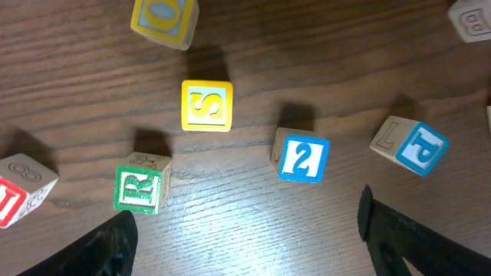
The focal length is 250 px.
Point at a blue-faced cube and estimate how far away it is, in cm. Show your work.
Position in the image: (301, 149)
Edges: (272, 152), (327, 160)
Span in pixels = √((327 − 272)² + (160 − 152)²) = 56 px
True span ≈ 3.7 cm
Depth = focal length × true span / span in pixels = 250 × 3.7 / 56 = 16.5 cm
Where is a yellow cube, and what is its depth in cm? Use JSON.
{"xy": [164, 18], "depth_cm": 13.6}
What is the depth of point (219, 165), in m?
0.188
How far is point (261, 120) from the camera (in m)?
0.184
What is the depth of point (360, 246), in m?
0.216
